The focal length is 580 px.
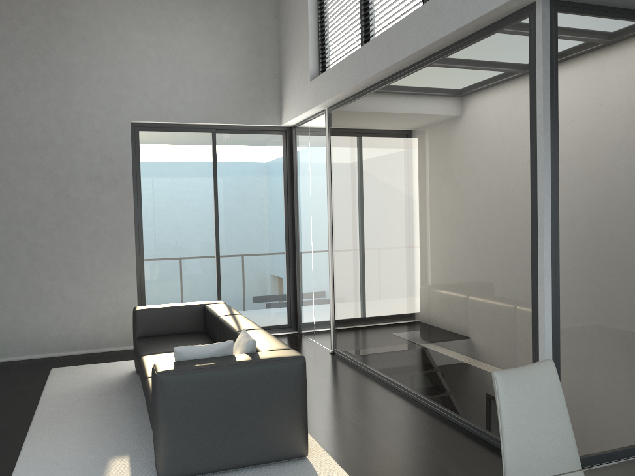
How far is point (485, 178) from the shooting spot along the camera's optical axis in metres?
3.76

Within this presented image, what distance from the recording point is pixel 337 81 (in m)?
5.64

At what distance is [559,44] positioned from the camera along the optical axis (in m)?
3.28

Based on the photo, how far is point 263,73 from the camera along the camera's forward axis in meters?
7.34

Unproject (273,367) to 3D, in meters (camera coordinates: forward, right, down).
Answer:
(3.50, -0.27, 0.79)

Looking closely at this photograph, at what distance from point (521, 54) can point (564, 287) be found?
1.38 meters

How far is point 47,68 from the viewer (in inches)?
255

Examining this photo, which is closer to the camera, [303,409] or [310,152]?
[303,409]

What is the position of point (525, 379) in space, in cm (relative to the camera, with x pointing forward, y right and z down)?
(208, 75, 51)

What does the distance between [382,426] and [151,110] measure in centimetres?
466

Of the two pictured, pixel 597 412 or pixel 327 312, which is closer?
pixel 597 412

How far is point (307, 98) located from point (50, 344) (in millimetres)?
4033

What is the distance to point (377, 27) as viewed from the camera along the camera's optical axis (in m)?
5.12

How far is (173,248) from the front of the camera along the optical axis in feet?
23.3

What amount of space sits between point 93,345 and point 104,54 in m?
3.38

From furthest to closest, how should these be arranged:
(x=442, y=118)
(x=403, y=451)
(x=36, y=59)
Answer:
(x=36, y=59) → (x=442, y=118) → (x=403, y=451)

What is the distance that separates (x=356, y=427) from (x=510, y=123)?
2.33 meters

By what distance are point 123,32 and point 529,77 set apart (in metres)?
5.10

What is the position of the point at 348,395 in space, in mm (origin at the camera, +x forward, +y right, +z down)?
(4893, 259, 1334)

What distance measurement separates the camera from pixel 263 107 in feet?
24.1

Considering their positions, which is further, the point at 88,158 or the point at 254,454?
the point at 88,158

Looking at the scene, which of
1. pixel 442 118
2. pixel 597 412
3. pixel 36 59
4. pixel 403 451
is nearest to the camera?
pixel 597 412

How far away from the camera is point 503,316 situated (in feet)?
11.9
